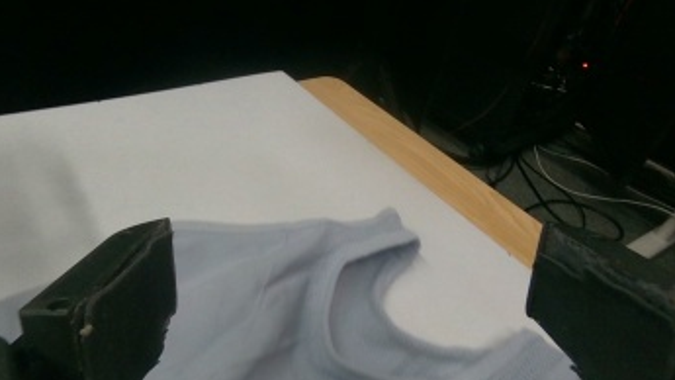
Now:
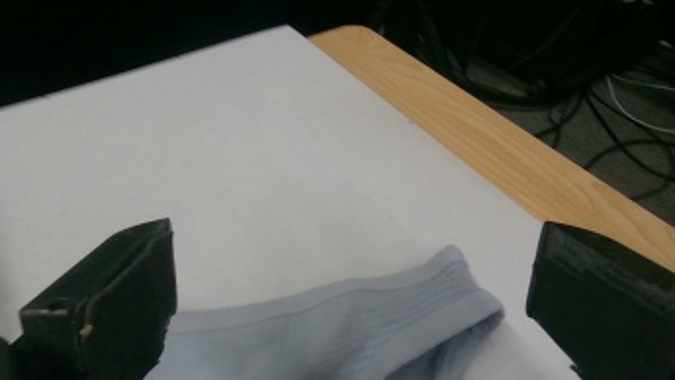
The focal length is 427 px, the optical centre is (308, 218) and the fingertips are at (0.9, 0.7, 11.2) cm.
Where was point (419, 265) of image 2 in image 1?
[368, 218]
